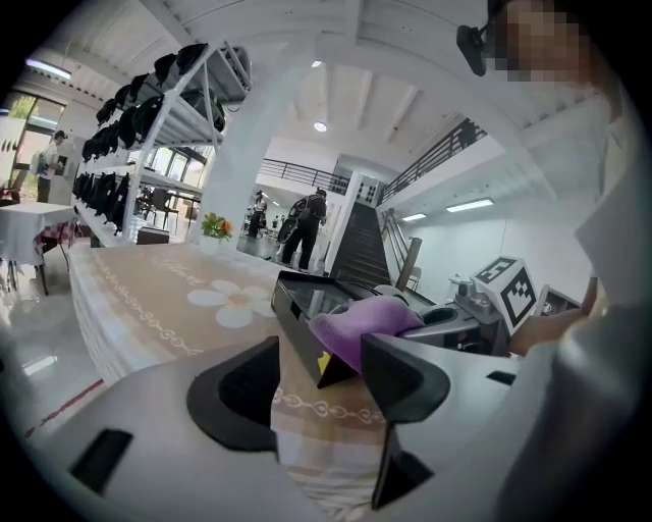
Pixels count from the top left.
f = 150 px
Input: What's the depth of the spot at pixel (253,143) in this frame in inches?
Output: Estimated at 31.8 inches.
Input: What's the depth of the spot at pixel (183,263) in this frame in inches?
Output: Estimated at 13.2 inches.
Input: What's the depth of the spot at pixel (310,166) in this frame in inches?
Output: Estimated at 214.8 inches.
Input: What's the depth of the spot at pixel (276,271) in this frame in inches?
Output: Estimated at 22.1 inches.
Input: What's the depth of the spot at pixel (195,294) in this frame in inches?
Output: Estimated at 9.5 inches.
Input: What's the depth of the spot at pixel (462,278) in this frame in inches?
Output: Estimated at 94.4 inches.
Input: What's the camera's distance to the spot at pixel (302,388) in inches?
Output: Around 5.7 inches.
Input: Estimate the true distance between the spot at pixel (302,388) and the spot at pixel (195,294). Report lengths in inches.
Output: That's roughly 9.9 inches.
